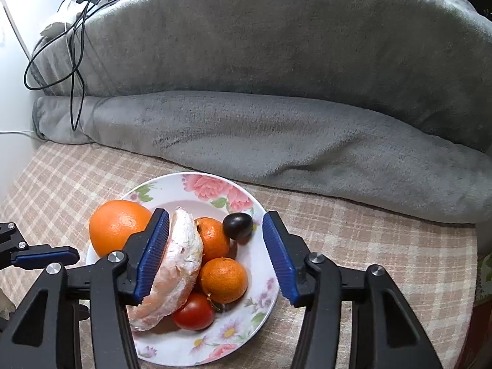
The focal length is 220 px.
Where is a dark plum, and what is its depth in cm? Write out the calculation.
Location: (238, 226)
Endpoints: (222, 226), (252, 226)
Span in pixels = 252 − 222 = 30 px
Physical span ≈ 2.3 cm
Distance from the camera = focal length × physical span ÷ span in pixels = 220 × 2.3 ÷ 30 = 16.9 cm
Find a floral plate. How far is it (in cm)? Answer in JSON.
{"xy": [212, 183], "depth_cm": 20.7}
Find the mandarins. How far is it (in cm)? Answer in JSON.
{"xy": [222, 279], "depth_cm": 13.4}
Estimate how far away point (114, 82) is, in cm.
29.7
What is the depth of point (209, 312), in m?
0.130
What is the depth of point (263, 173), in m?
0.213
